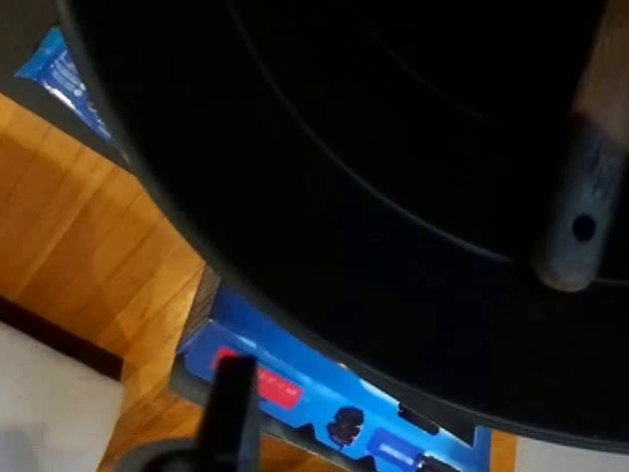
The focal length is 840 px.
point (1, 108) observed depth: 156 centimeters
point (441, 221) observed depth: 28 centimeters
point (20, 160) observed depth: 164 centimeters
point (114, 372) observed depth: 203 centimeters
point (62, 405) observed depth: 182 centimeters
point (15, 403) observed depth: 175 centimeters
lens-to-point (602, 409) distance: 24 centimeters
